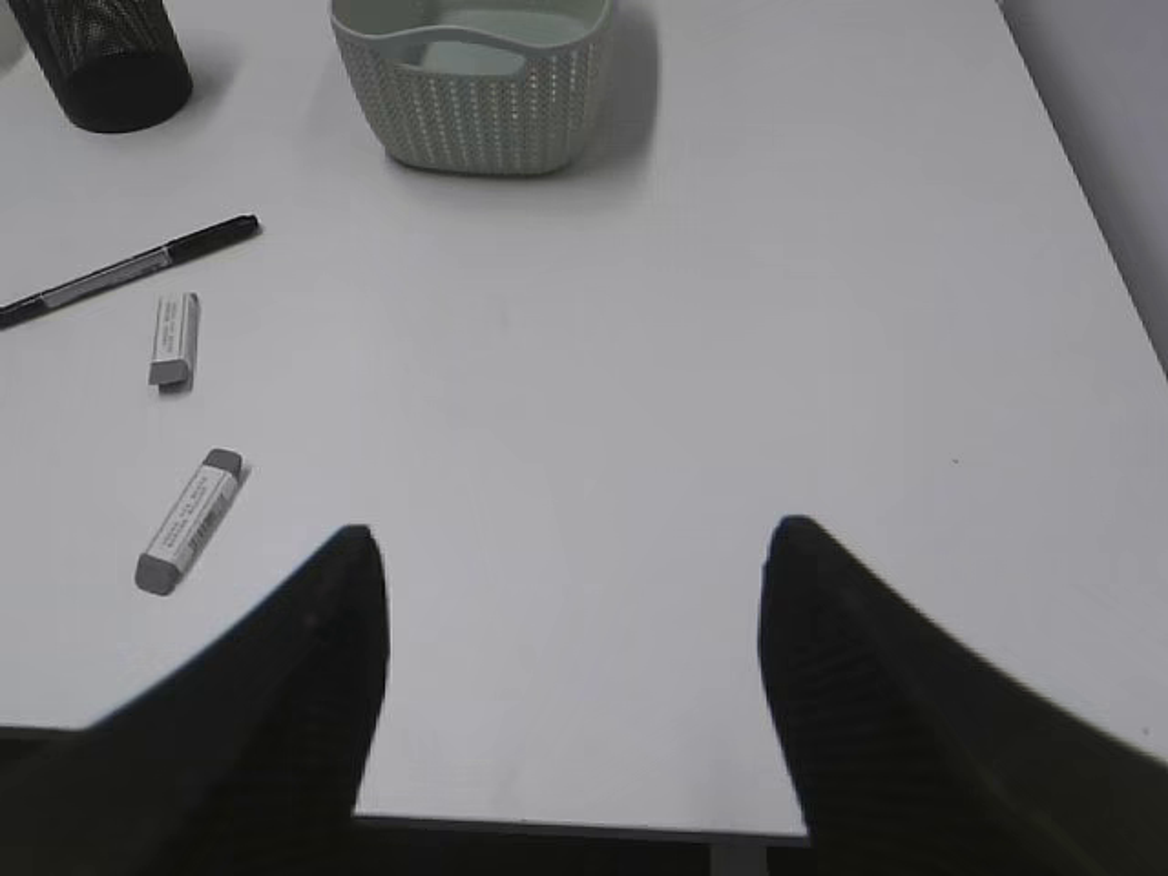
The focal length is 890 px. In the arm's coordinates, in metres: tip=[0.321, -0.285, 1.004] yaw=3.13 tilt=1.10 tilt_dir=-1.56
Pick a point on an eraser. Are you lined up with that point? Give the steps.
Eraser: pixel (187, 519)
Spot straight below the gripper: below the picture
Offset right in the picture ≈ -0.166 m
Offset up in the picture ≈ 0.143 m
Picture right, in the arm's axes = (cos(yaw), sin(yaw)) = (cos(3.13), sin(3.13)) = (-1.000, 0.012)
Picture up, in the arm's axes = (-sin(yaw), cos(yaw)) = (-0.012, -1.000)
Move = offset right * picture right + offset up * picture up = -0.166 * (-1.000, 0.012) + 0.143 * (-0.012, -1.000) = (0.164, -0.145) m
Goal = tip + move = (0.321, -0.285) + (0.164, -0.145) = (0.485, -0.430) m
Length of the move = sqrt(0.164^2 + (-0.145)^2) = 0.219 m
Lined up (within 0.02 m)? 0.219 >= 0.02, so no
